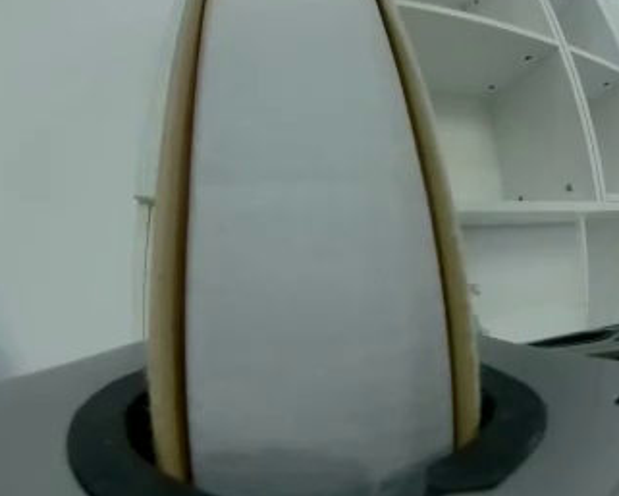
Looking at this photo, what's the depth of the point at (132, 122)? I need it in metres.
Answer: 0.492 metres
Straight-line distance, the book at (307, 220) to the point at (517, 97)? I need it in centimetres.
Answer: 71.0 centimetres
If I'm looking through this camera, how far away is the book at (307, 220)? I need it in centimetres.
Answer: 6.8 centimetres
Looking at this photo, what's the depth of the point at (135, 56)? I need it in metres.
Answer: 0.491 metres
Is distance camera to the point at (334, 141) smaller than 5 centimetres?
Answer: No
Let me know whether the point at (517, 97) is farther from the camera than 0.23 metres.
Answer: Yes
